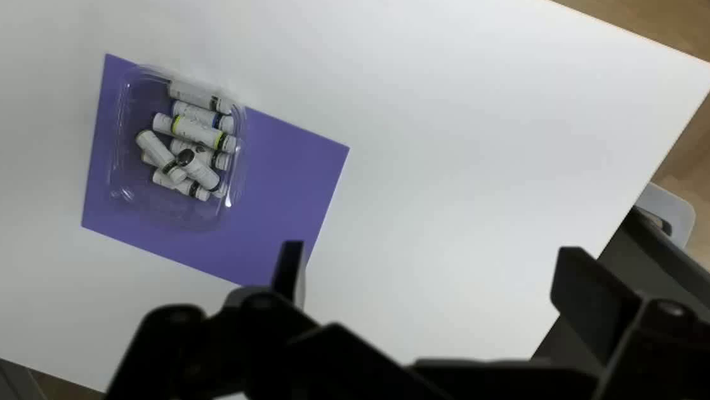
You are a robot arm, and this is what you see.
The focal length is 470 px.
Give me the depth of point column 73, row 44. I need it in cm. 58 centimeters
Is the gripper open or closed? It appears to be open.
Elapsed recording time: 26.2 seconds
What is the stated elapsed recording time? 26.2 seconds
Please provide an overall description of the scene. A white table is seen from above, with a clear plastic container resting on a purple mat. The container holds several small white cylindrical tubes, some with dark or coloured bands. Black gripper parts appear along the lower edge, and a brown floor is visible beyond the table.
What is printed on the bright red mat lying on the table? The mat is purple rather than red, and no print is visible on it.
